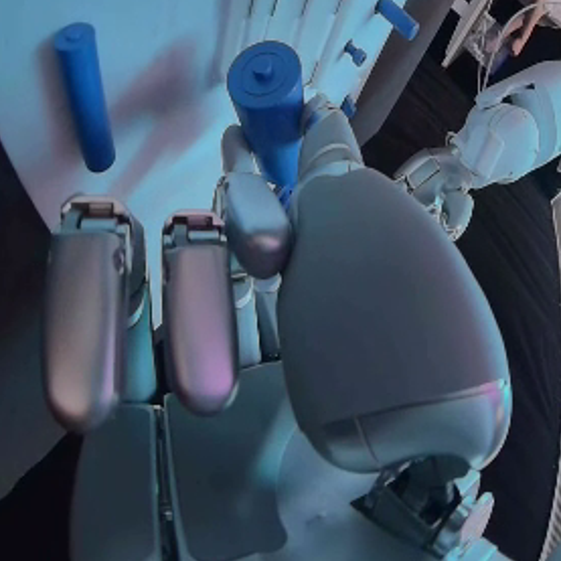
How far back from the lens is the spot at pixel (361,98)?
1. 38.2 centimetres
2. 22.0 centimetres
1.
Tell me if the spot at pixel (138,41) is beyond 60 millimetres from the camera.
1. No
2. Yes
2.
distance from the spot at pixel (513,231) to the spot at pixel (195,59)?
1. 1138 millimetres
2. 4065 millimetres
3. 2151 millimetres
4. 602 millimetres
3.
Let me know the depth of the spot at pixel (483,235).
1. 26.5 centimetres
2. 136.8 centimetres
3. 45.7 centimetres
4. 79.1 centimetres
2.
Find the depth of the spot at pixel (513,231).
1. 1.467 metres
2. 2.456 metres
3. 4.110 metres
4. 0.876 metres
1.
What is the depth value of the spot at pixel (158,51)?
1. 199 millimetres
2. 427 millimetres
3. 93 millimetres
3.
